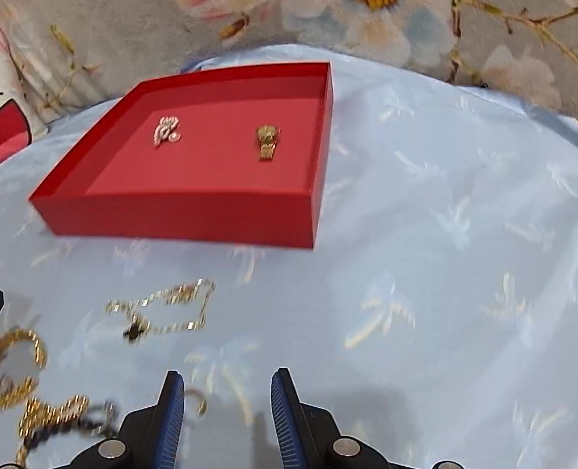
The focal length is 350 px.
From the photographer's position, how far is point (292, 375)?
0.165 m

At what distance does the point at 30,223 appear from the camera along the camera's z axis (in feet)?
0.986

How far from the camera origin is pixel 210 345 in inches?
7.08

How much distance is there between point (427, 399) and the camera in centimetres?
14.9

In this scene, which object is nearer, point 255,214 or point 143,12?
point 255,214

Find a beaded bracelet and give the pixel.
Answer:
(59, 414)

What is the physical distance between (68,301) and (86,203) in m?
0.077

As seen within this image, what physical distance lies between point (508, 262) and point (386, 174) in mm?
128

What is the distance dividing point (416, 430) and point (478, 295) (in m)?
0.099

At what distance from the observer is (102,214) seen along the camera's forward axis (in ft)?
0.795

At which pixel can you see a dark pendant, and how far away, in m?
(134,331), 0.188 m

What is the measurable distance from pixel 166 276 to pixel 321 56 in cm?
34.8

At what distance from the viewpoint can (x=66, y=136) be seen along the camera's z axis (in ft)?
1.394

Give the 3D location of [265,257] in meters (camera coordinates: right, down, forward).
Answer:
(-0.016, 0.015, 0.232)

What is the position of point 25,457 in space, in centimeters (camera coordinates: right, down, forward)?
(-13.7, 11.4, 11.7)

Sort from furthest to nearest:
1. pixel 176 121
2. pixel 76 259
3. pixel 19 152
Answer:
pixel 19 152
pixel 176 121
pixel 76 259

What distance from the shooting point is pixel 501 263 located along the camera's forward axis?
0.714 feet

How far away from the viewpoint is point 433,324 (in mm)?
184

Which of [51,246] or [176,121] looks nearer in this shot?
[51,246]

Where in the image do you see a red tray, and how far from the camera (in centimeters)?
[178,224], 23.8 centimeters
